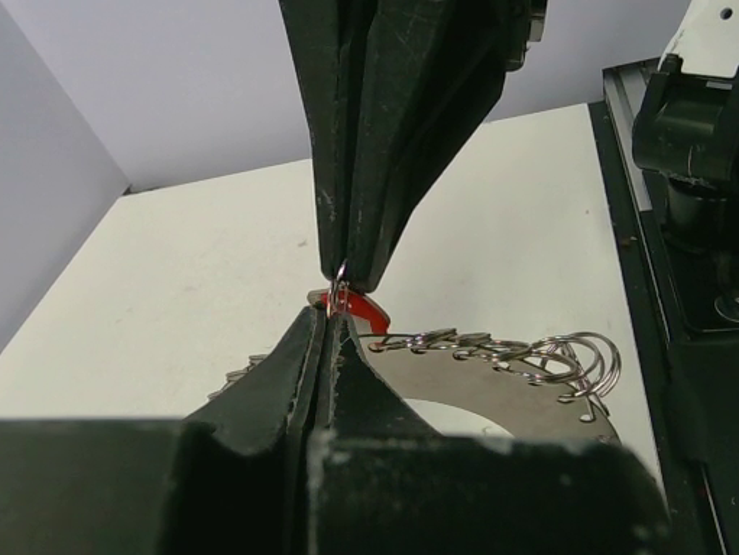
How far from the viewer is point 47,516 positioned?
30 mm

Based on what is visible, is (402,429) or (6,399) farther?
(6,399)

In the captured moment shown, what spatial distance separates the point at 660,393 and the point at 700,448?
44mm

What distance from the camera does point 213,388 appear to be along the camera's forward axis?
1.731ft

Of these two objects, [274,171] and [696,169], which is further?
[274,171]

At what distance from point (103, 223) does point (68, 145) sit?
12.7 centimetres

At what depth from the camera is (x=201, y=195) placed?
2.642 ft

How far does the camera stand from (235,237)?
70.0cm

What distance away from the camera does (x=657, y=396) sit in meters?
0.39

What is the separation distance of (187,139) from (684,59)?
2.272ft

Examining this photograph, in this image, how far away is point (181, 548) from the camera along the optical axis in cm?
3.7

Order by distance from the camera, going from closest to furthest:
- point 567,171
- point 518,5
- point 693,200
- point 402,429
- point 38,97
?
point 402,429, point 518,5, point 693,200, point 567,171, point 38,97

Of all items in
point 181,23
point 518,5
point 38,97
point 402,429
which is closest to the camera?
point 402,429

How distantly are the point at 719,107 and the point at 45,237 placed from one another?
0.80m

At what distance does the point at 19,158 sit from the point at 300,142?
0.39m

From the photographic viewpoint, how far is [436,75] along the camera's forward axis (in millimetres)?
136

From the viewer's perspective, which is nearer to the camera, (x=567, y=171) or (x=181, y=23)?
(x=567, y=171)

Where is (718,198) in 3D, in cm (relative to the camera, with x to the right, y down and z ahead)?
(24.9, -5.7, 41.1)

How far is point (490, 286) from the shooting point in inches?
19.87

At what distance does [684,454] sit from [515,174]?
333mm

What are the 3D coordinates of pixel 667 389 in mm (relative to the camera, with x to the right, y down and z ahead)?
(200, 75, 390)

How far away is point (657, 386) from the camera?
39.5 centimetres

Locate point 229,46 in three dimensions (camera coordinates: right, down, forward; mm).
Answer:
(-186, -306, 736)
